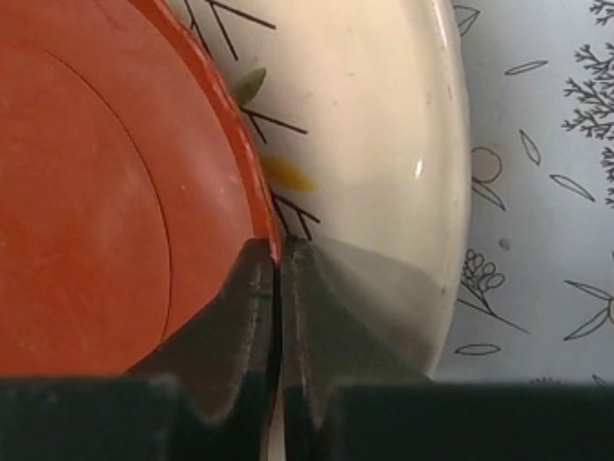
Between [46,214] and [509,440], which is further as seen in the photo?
[46,214]

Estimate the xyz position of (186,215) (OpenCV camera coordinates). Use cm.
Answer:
(-2.6, -0.3, 15.5)

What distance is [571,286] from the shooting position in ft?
0.512

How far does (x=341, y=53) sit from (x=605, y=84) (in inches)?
2.11

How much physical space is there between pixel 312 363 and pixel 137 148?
0.087m

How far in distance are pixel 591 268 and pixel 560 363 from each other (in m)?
0.023

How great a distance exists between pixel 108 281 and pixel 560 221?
0.102 metres

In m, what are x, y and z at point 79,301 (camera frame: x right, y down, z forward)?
(-0.055, 0.017, 0.173)

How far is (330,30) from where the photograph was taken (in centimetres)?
13.6

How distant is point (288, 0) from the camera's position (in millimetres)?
141

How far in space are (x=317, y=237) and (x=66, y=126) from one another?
63mm

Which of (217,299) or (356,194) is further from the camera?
(356,194)

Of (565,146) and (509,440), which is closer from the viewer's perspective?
(509,440)

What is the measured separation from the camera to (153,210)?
6.21 inches

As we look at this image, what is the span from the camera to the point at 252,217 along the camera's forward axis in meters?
0.146

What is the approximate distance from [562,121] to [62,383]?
0.439 ft

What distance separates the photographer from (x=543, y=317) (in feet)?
0.529

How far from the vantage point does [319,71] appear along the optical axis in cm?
14.0

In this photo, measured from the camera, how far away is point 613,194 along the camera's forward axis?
0.481ft

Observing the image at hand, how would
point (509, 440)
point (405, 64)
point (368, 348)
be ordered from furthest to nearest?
1. point (405, 64)
2. point (368, 348)
3. point (509, 440)

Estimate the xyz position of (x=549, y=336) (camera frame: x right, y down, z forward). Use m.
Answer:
(0.053, 0.023, 0.161)

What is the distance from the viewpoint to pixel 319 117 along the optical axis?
0.468 ft

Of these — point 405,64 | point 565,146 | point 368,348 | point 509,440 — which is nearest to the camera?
point 509,440
